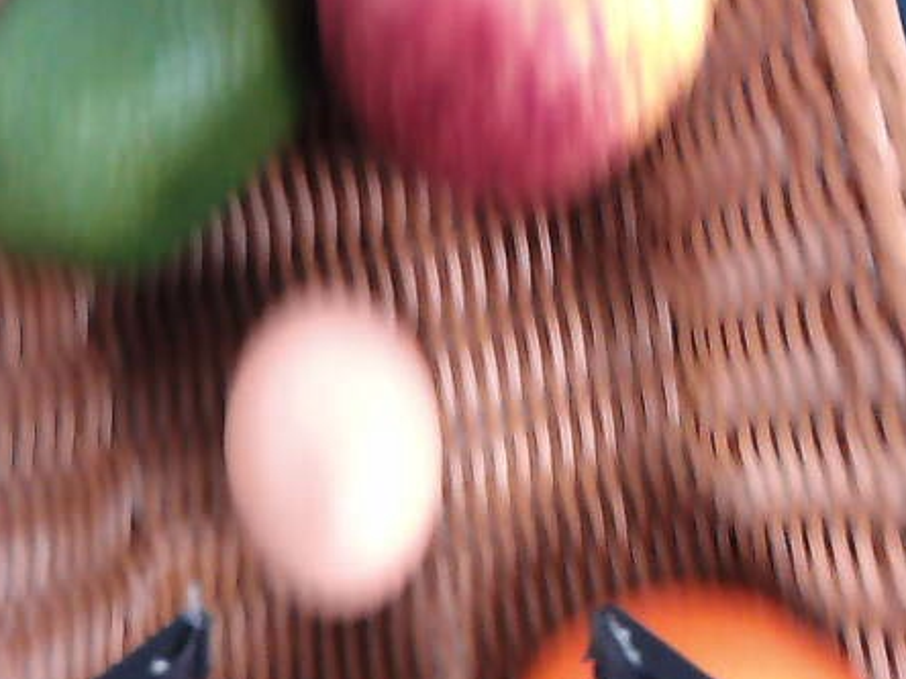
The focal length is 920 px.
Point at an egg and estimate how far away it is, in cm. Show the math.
Location: (331, 414)
Edge pixels: (225, 454), (441, 454)
Size in pixels = 441 - 225 = 216 px
True size ≈ 4.3 cm
Depth = focal length × true size / size in pixels = 920 × 4.3 / 216 = 18.3 cm
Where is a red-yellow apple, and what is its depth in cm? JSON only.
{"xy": [513, 58], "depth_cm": 14.7}
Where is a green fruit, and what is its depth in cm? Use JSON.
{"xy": [127, 90], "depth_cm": 16.1}
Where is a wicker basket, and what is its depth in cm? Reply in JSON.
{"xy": [713, 370], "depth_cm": 20.5}
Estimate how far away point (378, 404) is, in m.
0.174
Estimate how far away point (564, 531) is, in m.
0.214
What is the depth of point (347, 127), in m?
0.213
